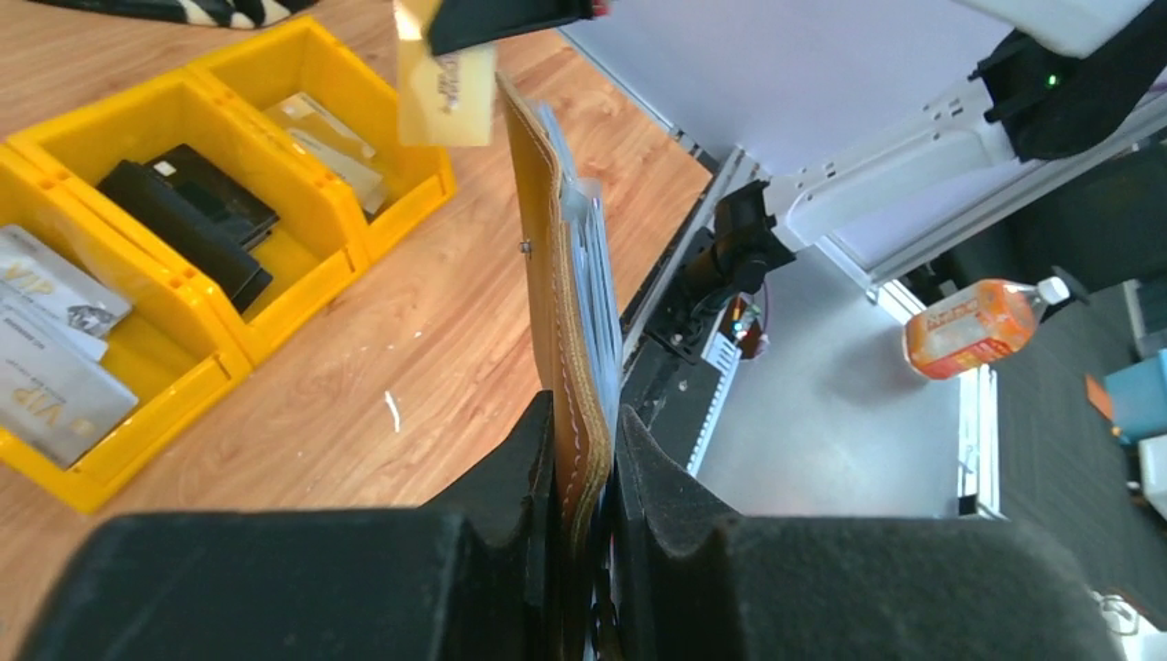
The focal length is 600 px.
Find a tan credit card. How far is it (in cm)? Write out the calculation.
Location: (447, 81)
Edges: (398, 72), (493, 72)
Apparent span = 493 - 398 = 95 px
True span ≈ 5.1 cm
Distance = focal length × true span / apparent span = 600 × 5.1 / 95 = 32.2 cm
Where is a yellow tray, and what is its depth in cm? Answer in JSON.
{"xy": [293, 61], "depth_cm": 49.8}
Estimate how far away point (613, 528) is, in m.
0.11
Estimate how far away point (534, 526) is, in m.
0.08
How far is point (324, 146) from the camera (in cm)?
51.4
